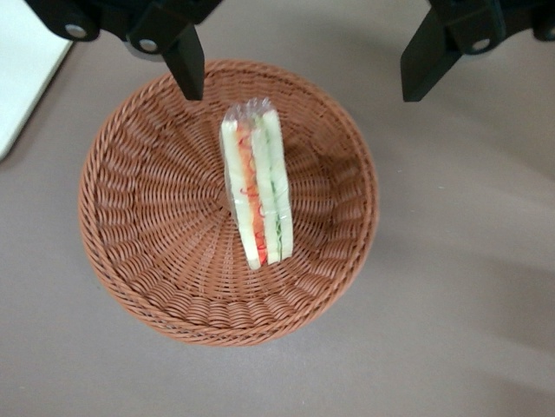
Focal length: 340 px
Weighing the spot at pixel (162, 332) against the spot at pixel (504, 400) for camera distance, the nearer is the spot at pixel (162, 332).
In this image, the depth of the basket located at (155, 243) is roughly 355 millimetres.
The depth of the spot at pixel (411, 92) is 137 millimetres.
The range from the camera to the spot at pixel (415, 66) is 134 millimetres.
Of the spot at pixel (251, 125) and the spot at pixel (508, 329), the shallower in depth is the spot at pixel (251, 125).
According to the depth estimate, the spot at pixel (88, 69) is 417 millimetres from the camera.
